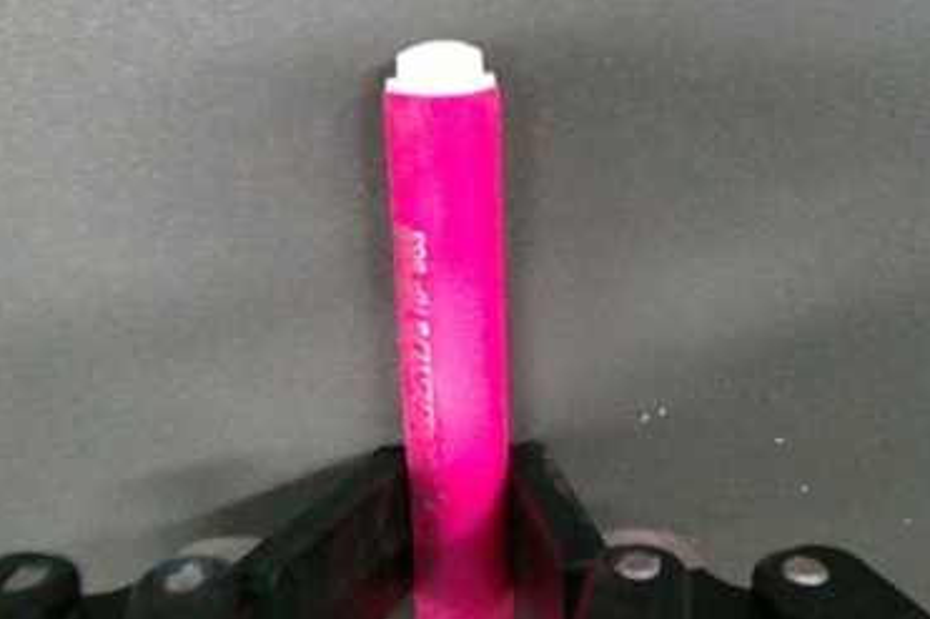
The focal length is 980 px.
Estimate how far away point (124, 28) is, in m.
0.136
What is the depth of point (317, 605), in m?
0.111
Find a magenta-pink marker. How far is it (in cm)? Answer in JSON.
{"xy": [447, 306], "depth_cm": 13.1}
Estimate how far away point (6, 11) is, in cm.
13.4
